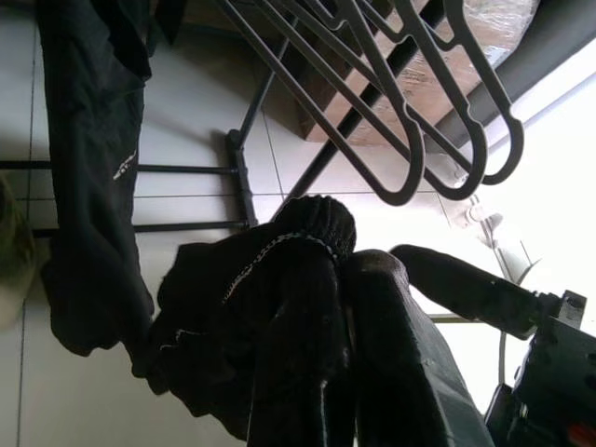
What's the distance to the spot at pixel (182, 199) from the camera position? Its depth is about 85.0 centimeters.
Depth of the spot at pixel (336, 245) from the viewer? Close to 9.1 centimeters.
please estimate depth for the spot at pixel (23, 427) About 60.6 centimeters from the camera.
